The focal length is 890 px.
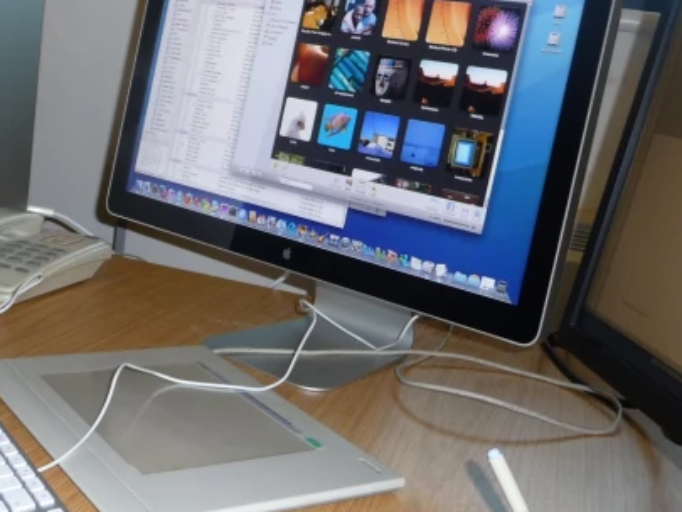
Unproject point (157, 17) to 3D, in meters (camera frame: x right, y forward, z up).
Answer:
(-0.20, 0.95, 0.26)

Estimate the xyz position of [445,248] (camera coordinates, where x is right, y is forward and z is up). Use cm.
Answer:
(9, 79, 1)

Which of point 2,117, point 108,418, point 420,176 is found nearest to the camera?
point 108,418

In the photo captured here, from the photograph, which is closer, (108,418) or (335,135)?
(108,418)

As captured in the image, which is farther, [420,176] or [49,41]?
[49,41]

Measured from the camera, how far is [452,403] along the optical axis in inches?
33.7

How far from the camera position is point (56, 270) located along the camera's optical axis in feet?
3.15

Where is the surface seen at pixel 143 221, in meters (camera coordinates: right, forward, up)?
(-0.22, 0.96, 0.04)

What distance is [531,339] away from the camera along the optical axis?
746 mm

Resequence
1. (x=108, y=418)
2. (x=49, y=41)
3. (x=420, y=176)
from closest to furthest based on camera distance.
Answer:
1. (x=108, y=418)
2. (x=420, y=176)
3. (x=49, y=41)

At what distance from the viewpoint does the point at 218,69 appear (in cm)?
90

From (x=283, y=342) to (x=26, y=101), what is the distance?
492 millimetres

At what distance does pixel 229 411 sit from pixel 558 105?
1.19ft

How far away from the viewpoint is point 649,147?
743 mm

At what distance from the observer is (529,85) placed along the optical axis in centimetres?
75

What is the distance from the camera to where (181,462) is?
623 millimetres

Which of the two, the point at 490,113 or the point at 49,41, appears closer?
the point at 490,113

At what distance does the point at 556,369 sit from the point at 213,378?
405 mm

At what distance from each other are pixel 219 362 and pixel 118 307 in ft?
0.64

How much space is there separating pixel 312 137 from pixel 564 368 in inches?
15.1

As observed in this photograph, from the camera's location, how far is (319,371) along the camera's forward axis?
0.86 m

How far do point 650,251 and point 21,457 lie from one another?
0.48 m

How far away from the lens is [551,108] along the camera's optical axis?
0.74 meters
